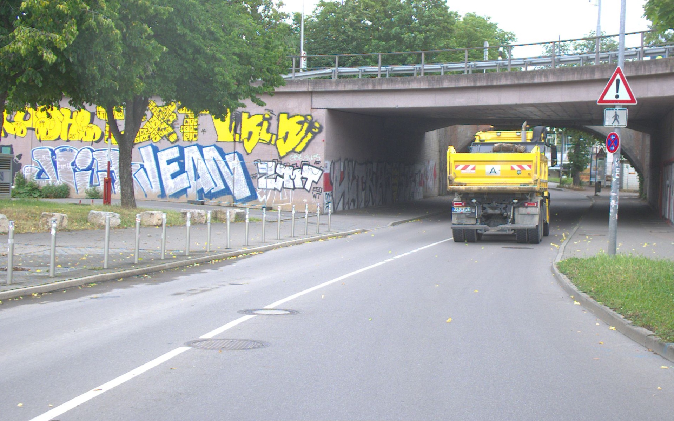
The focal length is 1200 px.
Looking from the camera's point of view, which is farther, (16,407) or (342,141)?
(342,141)

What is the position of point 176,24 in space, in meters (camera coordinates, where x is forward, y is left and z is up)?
(37.51, 4.95, 5.65)

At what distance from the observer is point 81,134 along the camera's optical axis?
181 ft

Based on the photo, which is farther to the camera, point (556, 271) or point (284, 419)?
point (556, 271)

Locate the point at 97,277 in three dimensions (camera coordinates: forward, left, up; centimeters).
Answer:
(1878, 371, -111)

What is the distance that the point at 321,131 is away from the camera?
50.8 m

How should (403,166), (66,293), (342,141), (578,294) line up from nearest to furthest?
1. (66,293)
2. (578,294)
3. (342,141)
4. (403,166)

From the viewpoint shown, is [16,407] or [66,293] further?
[66,293]

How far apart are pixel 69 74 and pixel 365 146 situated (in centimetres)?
2690

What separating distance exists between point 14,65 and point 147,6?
365 cm

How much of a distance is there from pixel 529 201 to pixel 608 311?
18.6 meters

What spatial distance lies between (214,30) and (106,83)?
7138mm

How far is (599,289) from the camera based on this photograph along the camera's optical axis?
56.7 feet

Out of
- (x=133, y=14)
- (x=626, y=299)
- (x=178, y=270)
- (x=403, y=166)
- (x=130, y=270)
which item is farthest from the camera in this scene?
(x=403, y=166)

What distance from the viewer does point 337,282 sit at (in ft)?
66.2

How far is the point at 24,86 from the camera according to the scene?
101 feet

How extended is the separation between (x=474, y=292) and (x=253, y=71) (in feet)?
67.9

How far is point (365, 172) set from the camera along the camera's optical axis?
56.8 meters

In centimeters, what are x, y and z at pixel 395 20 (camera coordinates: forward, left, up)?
(7843, -393, 1206)

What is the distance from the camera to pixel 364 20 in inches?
3070

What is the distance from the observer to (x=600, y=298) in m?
16.4

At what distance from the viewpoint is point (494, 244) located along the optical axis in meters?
33.5

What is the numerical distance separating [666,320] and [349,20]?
67.0 m
